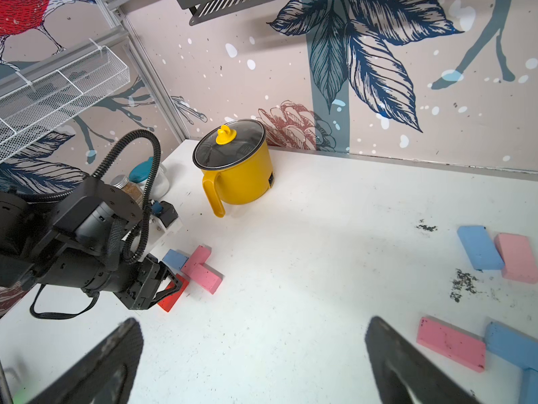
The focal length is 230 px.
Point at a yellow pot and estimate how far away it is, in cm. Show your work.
Position in the image: (231, 157)
Opposite edges: (202, 179), (268, 152)
Apparent size = √((268 - 202)² + (179 - 152)²) = 71 px
Actual size ≈ 15.1 cm
Depth = focal length × actual size / apparent size = 230 × 15.1 / 71 = 48.9 cm
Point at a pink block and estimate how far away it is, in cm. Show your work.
Position in the image: (444, 340)
Opposite edges: (447, 356), (459, 331)
Apparent size = √((459 - 447)² + (356 - 331)²) = 28 px
Actual size ≈ 3.2 cm
Depth = focal length × actual size / apparent size = 230 × 3.2 / 28 = 26.3 cm
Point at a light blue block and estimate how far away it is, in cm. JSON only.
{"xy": [480, 248], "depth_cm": 32.2}
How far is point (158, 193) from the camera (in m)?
0.653
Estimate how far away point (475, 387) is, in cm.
24.8
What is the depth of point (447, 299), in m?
0.308
